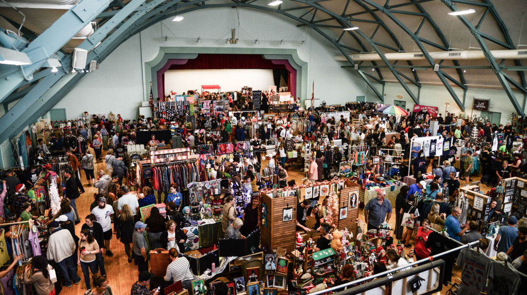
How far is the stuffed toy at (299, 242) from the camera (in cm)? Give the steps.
Endpoints: (299, 232), (299, 250)
True span ≈ 29.0 cm
Apparent span = 250 - 232 = 18 px
Focal length ≈ 350 px
Distance from the camera = focal length · true span / apparent span = 350 · 29.0 / 18 = 563.9 cm
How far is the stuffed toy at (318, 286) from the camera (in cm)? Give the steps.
Endpoints: (309, 293), (325, 280)
True span ≈ 27.1 cm
Apparent span = √((325 - 309)² + (293 - 280)²) = 21 px
Distance from the camera = focal length · true span / apparent span = 350 · 27.1 / 21 = 451.7 cm
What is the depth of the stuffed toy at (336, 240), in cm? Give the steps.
Endpoints: (336, 229), (336, 251)
True span ≈ 34.7 cm
Apparent span = 251 - 229 = 22 px
Distance from the camera = focal length · true span / apparent span = 350 · 34.7 / 22 = 552.0 cm
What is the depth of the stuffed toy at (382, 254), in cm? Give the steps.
Endpoints: (381, 246), (384, 264)
True span ≈ 28.6 cm
Apparent span = √((384 - 381)² + (264 - 246)²) = 18 px
Distance from the camera = focal length · true span / apparent span = 350 · 28.6 / 18 = 556.1 cm
